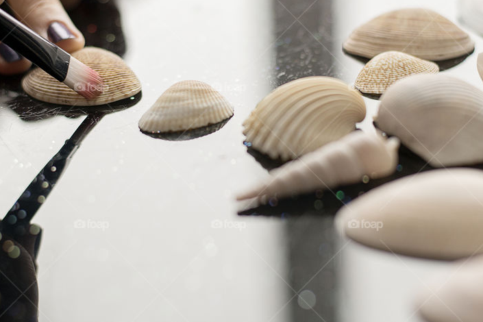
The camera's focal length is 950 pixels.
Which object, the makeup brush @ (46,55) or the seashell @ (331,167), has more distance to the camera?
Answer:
The makeup brush.
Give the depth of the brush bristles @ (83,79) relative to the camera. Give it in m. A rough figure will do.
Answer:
0.29 m.
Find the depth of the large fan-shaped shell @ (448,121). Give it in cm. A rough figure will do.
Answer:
26 cm.
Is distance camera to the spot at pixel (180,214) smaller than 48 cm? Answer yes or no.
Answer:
Yes.
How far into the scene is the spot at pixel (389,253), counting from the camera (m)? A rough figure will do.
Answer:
0.23 m.
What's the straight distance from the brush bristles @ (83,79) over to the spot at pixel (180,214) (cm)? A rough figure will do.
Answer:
7 cm.
